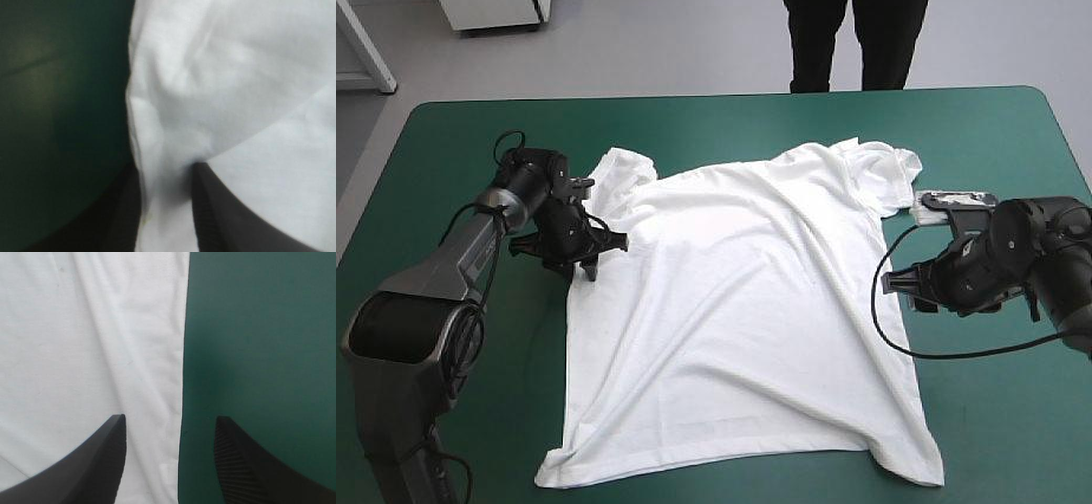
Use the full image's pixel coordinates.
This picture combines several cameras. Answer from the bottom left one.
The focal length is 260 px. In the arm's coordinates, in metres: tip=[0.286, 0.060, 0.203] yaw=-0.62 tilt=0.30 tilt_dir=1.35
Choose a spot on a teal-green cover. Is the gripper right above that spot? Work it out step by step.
Teal-green cover: pixel (262, 331)
Where the gripper would land: (183, 389)
Error right in the picture ≈ 0.069 m
Error up in the picture ≈ 0.055 m
Picture right, in the arm's axes = (cos(yaw), sin(yaw)) = (cos(-0.62), sin(-0.62)) = (0.814, -0.581)
Picture up, in the arm's axes = (-sin(yaw), cos(yaw)) = (0.581, 0.814)
Move = error right × picture right + error up × picture up = 0.069 × (0.814, -0.581) + 0.055 × (0.581, 0.814) = (0.088, 0.005) m
New position = tip + move = (0.286, 0.060) + (0.088, 0.005) = (0.374, 0.065) m
Distance to move = √(0.088² + 0.005²) = 0.088 m
Lined up (within 0.02 m)? 0.088 ≥ 0.02, so no
